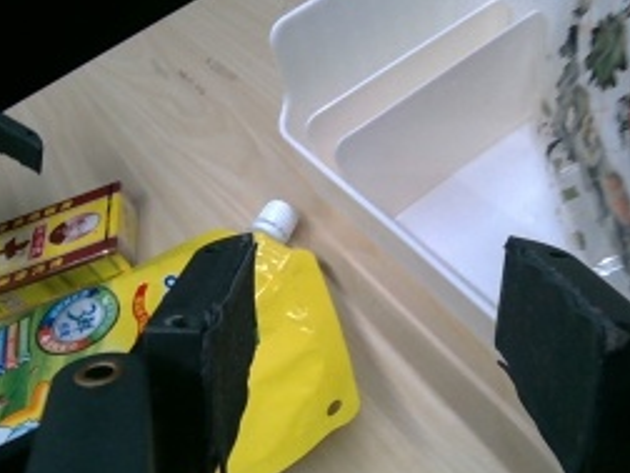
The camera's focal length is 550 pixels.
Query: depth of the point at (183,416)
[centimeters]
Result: Approx. 7.2 cm
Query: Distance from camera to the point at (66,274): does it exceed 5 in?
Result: Yes
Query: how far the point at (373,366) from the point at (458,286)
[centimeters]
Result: Approx. 6.6 cm
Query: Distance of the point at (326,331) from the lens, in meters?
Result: Approx. 0.231 m
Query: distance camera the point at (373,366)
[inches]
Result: Approx. 9.2 in
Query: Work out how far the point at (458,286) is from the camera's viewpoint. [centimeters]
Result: Approx. 18.8 cm
